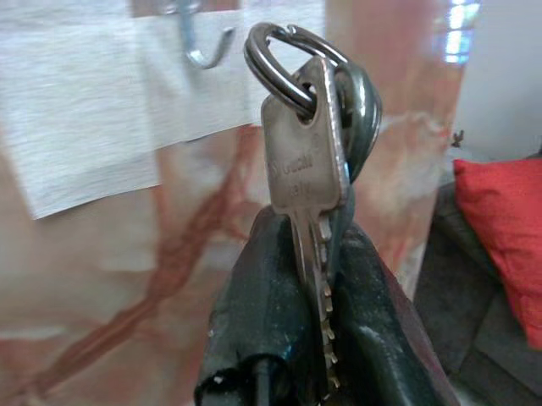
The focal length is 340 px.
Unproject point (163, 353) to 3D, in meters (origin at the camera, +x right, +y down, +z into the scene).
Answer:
(-0.040, 0.059, 0.128)

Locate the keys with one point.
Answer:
(308, 143)

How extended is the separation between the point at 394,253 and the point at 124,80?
178mm

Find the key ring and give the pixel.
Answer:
[284,51]

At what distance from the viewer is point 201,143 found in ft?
0.35

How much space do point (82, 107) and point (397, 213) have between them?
0.17 m

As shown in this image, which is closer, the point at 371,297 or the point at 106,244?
the point at 371,297

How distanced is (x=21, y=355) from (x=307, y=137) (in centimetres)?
10.1

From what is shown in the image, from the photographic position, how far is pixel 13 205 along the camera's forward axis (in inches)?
3.29

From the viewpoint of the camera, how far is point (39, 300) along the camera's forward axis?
0.311 ft

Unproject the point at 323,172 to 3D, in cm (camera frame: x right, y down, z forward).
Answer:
(1.0, -0.5, 6.3)

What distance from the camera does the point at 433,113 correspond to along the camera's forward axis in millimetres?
180

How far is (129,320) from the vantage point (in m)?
0.11

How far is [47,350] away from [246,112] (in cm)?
9.5

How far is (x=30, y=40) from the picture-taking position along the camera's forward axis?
7.5cm

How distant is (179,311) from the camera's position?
12.5 cm

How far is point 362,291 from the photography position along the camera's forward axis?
6.0 centimetres

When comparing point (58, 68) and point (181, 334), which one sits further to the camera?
point (181, 334)

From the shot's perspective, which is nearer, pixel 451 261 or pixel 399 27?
pixel 399 27
